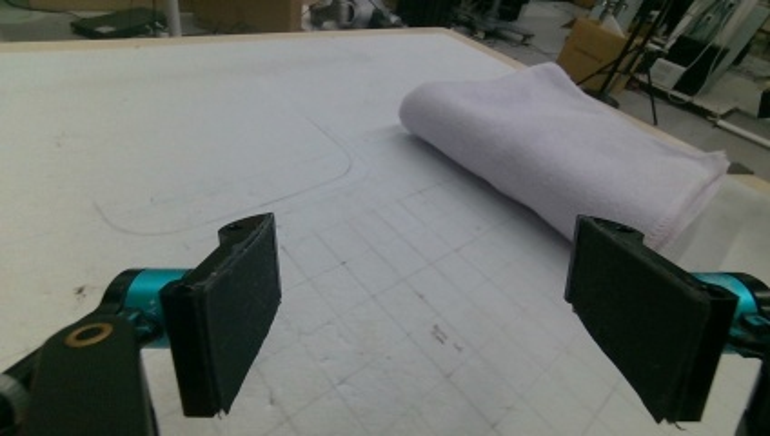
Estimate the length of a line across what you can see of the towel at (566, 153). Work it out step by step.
Actual size ≈ 17.8 cm
Endpoints: (433, 83), (690, 219)
Size in the image = √((690 − 433)² + (219 − 83)²) = 291 px
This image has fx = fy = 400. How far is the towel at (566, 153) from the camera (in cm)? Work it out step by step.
Depth = focal length × actual size / size in the image = 400 × 17.8 / 291 = 24.5 cm
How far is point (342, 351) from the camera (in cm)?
15.7
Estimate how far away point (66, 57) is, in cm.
29.3
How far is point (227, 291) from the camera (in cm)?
7.2
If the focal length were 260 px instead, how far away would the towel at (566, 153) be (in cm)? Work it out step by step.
Depth = focal length × actual size / size in the image = 260 × 17.8 / 291 = 15.9 cm
